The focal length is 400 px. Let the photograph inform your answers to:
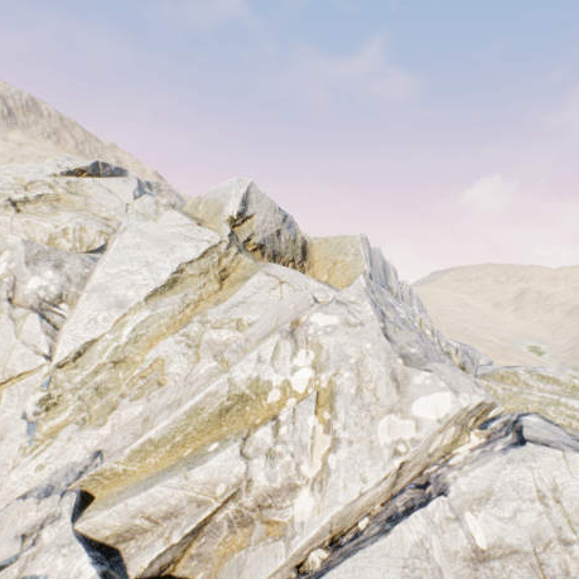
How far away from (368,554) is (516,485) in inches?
94.5

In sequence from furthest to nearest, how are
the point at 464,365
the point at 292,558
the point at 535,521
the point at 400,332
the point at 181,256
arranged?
the point at 464,365, the point at 181,256, the point at 400,332, the point at 292,558, the point at 535,521

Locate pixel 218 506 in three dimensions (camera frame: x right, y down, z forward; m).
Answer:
(-1.22, 3.82, 7.12)

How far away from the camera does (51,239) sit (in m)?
19.8

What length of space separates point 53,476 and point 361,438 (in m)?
7.98

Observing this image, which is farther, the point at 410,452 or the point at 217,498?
the point at 217,498

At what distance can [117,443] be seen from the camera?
11.0m

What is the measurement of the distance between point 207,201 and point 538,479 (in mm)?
17057

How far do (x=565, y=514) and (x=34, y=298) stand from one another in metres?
17.3

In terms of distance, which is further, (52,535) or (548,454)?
(52,535)

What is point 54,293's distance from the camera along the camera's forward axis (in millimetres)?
16116

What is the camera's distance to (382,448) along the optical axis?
6.73 m

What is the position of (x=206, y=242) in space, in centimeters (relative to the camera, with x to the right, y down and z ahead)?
(-330, -186, 1645)

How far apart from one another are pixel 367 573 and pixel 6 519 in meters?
7.99

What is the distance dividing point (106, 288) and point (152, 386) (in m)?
4.45

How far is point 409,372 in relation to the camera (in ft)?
25.6

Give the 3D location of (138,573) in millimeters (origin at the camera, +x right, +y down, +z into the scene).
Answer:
(-2479, 4697, 6747)

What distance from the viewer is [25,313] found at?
15.1 metres

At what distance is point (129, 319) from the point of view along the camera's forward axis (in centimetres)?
1427

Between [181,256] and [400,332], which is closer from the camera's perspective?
[400,332]

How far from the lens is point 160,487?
23.8 feet

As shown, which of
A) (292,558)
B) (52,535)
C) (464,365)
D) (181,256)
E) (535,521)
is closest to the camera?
(535,521)

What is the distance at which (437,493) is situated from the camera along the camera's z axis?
6236 millimetres
